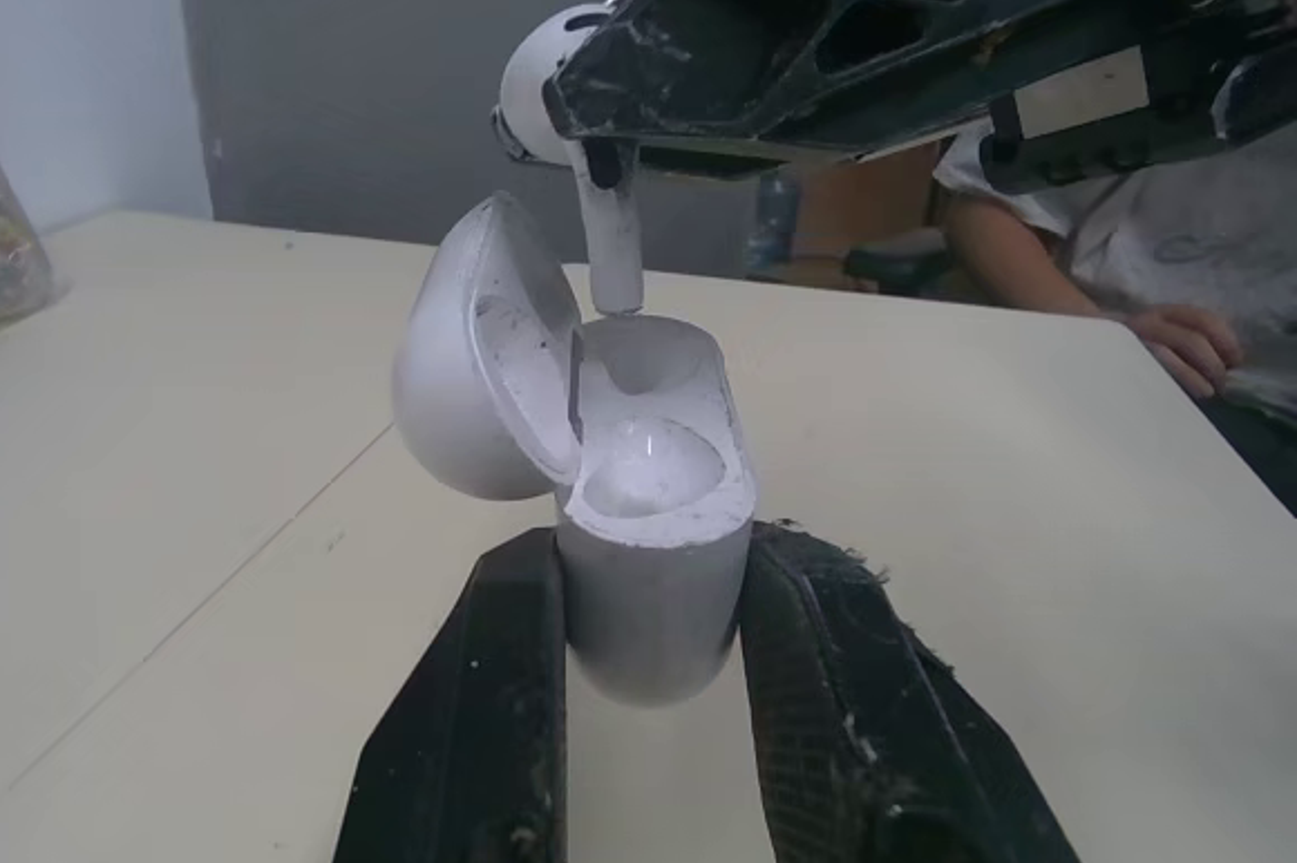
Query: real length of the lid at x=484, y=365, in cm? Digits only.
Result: 3.3
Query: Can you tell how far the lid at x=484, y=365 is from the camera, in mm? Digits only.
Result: 83
